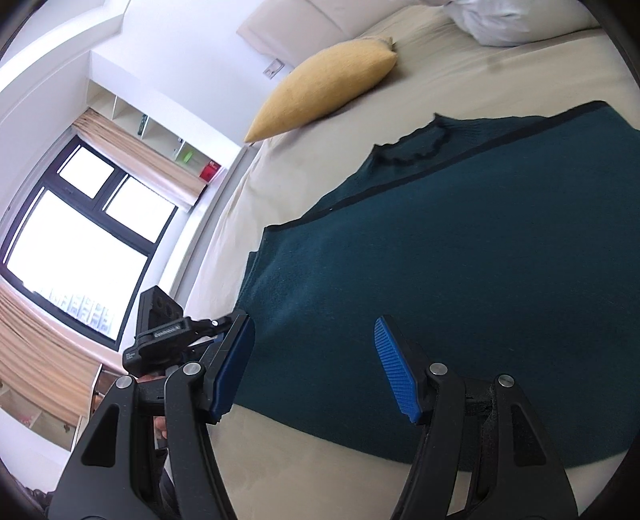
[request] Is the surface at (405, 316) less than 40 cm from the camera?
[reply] yes
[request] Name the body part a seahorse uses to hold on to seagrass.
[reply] Its tail
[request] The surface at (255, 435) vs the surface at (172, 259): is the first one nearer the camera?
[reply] yes
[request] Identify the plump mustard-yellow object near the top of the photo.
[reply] A pillow
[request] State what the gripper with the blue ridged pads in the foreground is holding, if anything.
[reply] Nothing
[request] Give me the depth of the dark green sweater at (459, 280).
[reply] Judging by eye, the dark green sweater at (459, 280) is 15.7 cm from the camera.
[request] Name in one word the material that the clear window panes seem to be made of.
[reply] Glass
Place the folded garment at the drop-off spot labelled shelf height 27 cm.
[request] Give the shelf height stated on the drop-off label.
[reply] 27 cm
